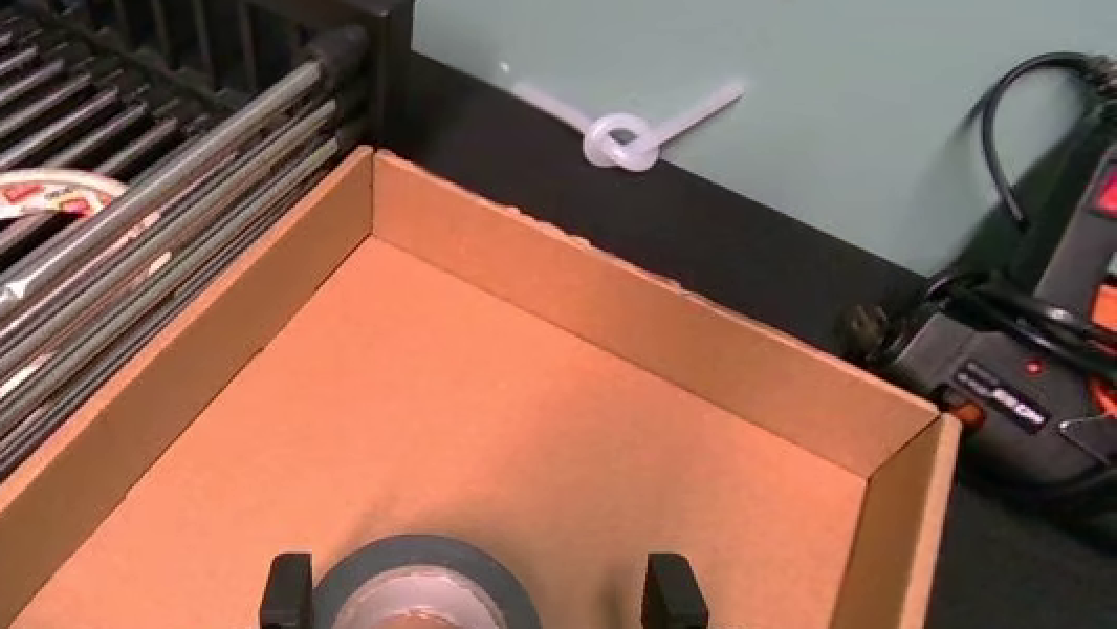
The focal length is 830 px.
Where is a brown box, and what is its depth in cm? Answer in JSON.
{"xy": [420, 361], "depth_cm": 27.3}
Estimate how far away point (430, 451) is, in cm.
25.2
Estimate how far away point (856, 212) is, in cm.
31.6
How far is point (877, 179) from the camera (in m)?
0.302
